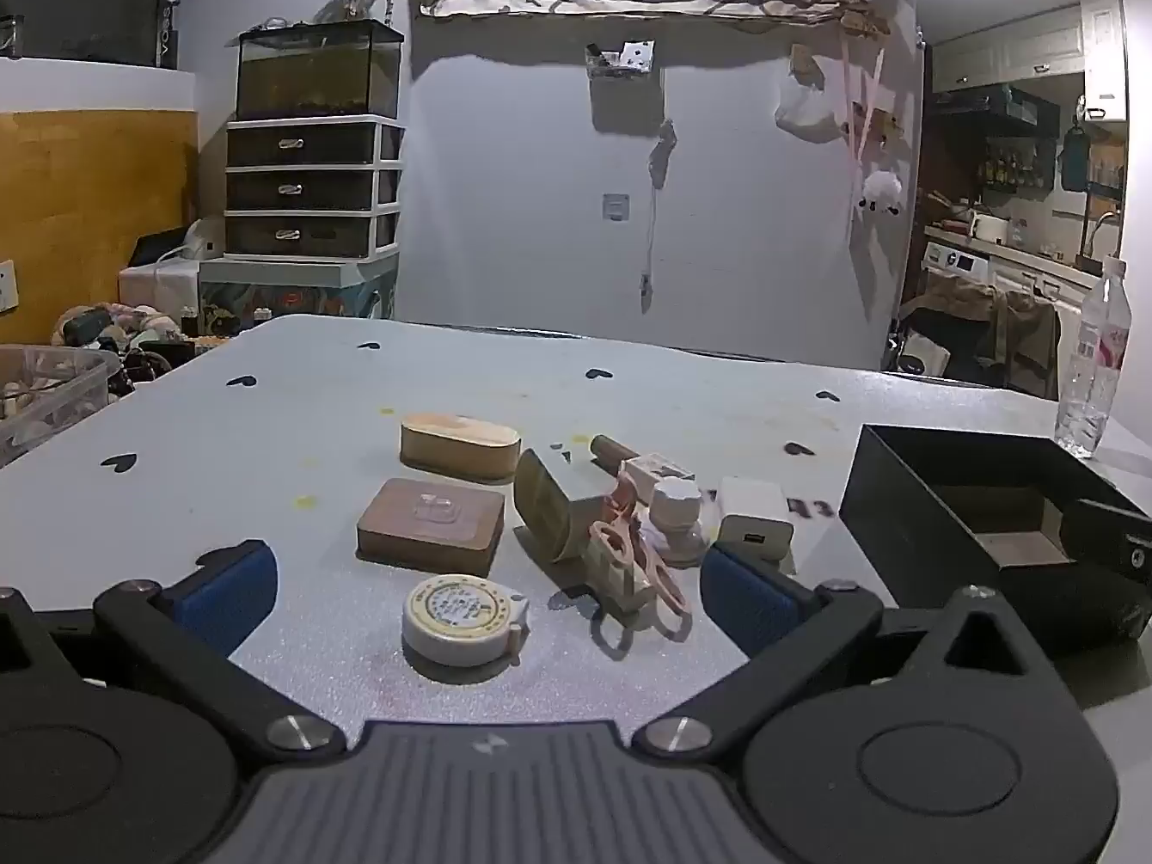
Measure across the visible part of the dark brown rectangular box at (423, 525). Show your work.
Real size ≈ 7.8 cm
Edges: (359, 517), (500, 535)
Size in pixels = √((500 - 359)² + (535 - 517)²) = 142 px
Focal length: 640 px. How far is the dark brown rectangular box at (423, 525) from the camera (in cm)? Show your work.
Depth = focal length × real size / size in pixels = 640 × 7.8 / 142 = 35.2 cm
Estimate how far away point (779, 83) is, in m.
1.110
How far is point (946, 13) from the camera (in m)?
1.978
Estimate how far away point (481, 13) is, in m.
1.147
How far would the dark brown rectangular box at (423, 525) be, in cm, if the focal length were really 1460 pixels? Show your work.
Depth = focal length × real size / size in pixels = 1460 × 7.8 / 142 = 80.2 cm
